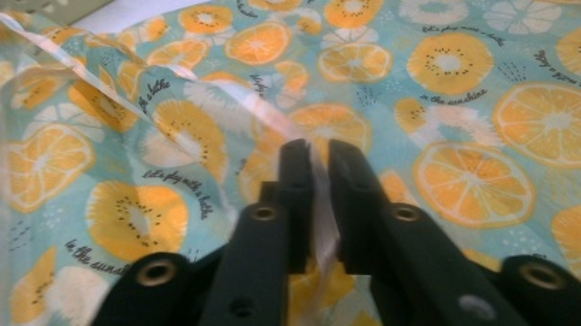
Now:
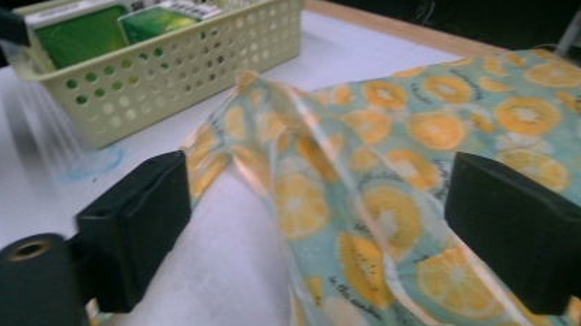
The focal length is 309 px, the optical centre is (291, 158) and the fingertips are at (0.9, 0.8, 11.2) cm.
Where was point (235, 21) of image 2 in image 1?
out of view
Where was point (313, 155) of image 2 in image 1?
[94, 98]
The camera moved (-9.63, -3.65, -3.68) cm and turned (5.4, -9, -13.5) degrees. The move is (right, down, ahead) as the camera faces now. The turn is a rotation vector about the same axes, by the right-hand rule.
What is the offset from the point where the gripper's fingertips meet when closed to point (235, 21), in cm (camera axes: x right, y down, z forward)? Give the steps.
In image 1: out of view, so can't triangulate
Depth by eye ≈ 31.1 cm
Right of the camera = (x - centre x) * depth / focal length = (235 - 291) * 31.1 / 309 = -5.6 cm
Down from the camera = (y - centre y) * depth / focal length = (21 - 158) * 31.1 / 309 = -13.8 cm
From the fingertips = (right, down, depth) - fingertips = (-5.6, -13.8, 31.1) - (0.9, 0.8, 11.2) = (-6.5, -14.6, 19.9) cm
Would closing now pinch that exact spot? no
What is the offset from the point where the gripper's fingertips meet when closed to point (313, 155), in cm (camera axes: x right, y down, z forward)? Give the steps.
In image 1: (94, 98)
Lens distortion: small
Without the rotation = (94, 98) rotated by (-5.4, 9, 13.5) degrees = (173, 96)
Shift in x = 173 - 313 = -140 px
Pixels from centre = 173 - 291 = -118 px
Depth = (focal length * move right - pixels from centre * move ahead) / shift = (309 * (-9.63) - (-118) * (-3.68)) / (-140) = (-2975.67 - 434.24) / (-140) = -3409.91 / (-140) = 24.4 cm
Right of the camera = (x - centre x) * depth / focal length = (313 - 291) * 24.4 / 309 = 1.7 cm
Down from the camera = (y - centre y) * depth / focal length = (155 - 158) * 24.4 / 309 = -0.2 cm
From the fingertips = (right, down, depth) - fingertips = (1.7, -0.2, 24.4) - (0.9, 0.8, 11.2) = (0.8, -1.0, 13.2) cm
Would closing now pinch that exact spot? no
